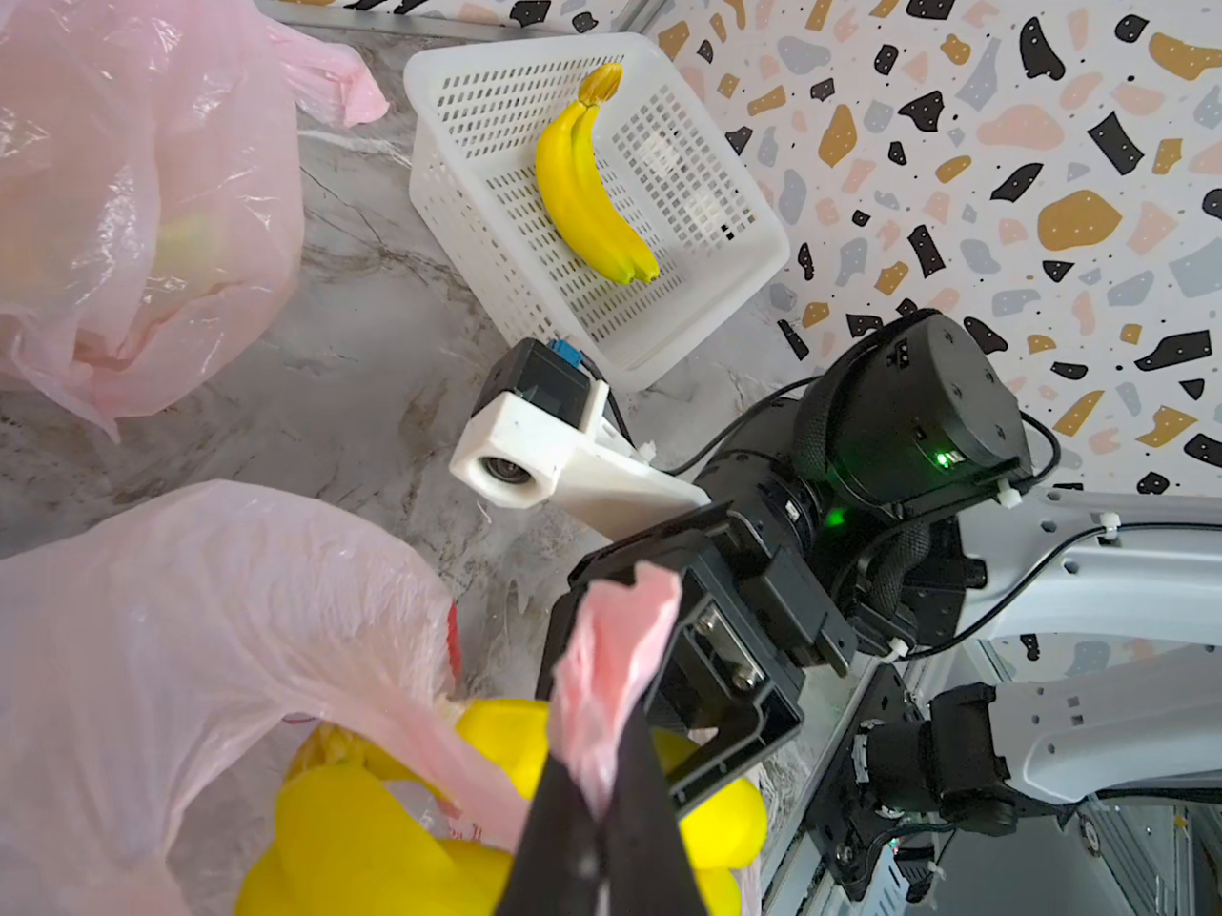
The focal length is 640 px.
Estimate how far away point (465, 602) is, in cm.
40.6
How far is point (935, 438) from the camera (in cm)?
21.8
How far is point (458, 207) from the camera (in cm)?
45.6
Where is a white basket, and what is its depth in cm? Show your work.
Location: (487, 95)
Endpoints: (481, 45), (691, 348)
Apparent span = √((691 − 481)² + (348 − 45)²) = 369 px
Physical span ≈ 26.5 cm
Distance = focal length × physical span ÷ apparent span = 640 × 26.5 ÷ 369 = 46.0 cm
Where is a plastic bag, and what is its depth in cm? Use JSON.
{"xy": [36, 79], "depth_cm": 22.6}
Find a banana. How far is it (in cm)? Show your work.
Location: (595, 231)
Endpoints: (575, 102), (608, 279)
Apparent span = √((608 − 575)² + (279 − 102)²) = 180 px
Physical span ≈ 15.4 cm
Distance = focal length × physical span ÷ apparent span = 640 × 15.4 ÷ 180 = 54.8 cm
